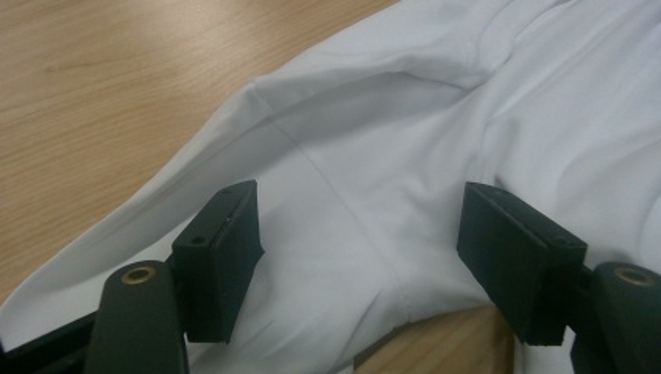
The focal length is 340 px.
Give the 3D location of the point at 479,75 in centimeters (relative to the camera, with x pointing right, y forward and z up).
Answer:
(5.8, 13.2, 4.4)

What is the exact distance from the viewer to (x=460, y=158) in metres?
0.11

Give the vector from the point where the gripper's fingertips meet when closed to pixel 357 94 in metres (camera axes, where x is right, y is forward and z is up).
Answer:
(0.000, 0.007, 0.040)

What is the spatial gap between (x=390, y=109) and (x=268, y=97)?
0.04 m

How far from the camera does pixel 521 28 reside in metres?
0.15

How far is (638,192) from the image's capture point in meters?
0.10

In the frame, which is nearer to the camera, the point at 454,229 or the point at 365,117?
the point at 454,229

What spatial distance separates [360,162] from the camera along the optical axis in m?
0.11

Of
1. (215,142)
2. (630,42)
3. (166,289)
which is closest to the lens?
(166,289)

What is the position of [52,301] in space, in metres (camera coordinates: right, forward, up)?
(-0.071, 0.085, -0.029)

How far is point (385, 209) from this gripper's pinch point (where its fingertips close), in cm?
1.6

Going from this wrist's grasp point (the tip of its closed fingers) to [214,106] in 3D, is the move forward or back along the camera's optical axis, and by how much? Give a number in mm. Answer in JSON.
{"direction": "forward", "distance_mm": 20}

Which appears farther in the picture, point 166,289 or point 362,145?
point 362,145

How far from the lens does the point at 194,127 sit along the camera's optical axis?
127 mm

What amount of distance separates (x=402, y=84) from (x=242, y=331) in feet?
0.32

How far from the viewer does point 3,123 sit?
0.422ft

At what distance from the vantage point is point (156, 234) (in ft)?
0.31

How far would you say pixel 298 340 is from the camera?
3.20 inches

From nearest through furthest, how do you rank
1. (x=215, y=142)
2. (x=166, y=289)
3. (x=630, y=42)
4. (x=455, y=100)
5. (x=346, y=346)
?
(x=166, y=289) → (x=346, y=346) → (x=215, y=142) → (x=455, y=100) → (x=630, y=42)

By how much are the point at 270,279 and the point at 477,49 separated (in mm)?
122

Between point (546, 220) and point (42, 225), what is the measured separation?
0.15 metres

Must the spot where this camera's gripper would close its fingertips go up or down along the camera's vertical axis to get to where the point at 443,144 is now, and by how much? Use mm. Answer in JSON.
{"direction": "up", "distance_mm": 22}

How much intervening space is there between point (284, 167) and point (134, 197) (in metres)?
0.04

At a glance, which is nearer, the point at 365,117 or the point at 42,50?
the point at 365,117

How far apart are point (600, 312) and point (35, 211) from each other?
155 mm

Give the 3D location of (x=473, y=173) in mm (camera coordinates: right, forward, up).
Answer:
(44, 105, 4)

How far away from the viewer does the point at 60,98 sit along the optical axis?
0.442 ft
